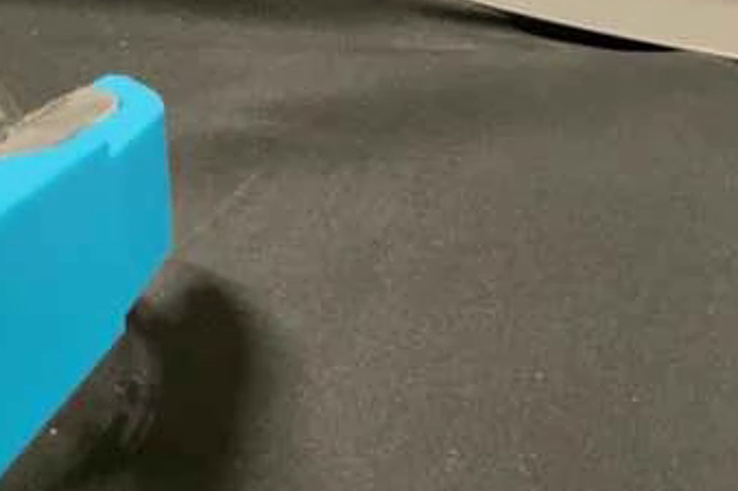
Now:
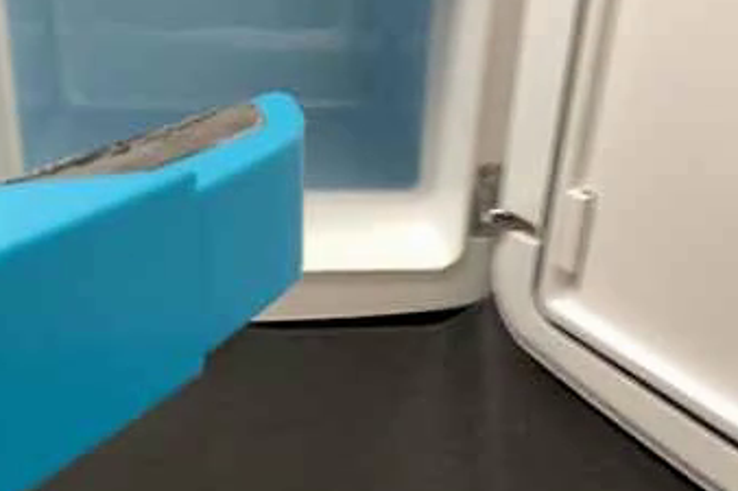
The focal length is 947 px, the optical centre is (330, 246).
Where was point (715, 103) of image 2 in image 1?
out of view
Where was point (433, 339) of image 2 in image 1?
out of view
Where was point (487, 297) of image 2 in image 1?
out of view
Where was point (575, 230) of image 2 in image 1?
out of view
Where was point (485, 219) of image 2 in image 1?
out of view
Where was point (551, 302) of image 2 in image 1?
out of view
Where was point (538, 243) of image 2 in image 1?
out of view
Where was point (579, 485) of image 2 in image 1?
out of view
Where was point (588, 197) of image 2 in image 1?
out of view
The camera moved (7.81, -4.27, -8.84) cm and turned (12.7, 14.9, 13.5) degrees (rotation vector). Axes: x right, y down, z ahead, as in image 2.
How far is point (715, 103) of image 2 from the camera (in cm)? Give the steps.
In image 1: out of view, so can't triangulate
Estimated depth ≈ 30.9 cm
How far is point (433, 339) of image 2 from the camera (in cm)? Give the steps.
In image 1: out of view, so can't triangulate
Estimated depth ≈ 42.2 cm
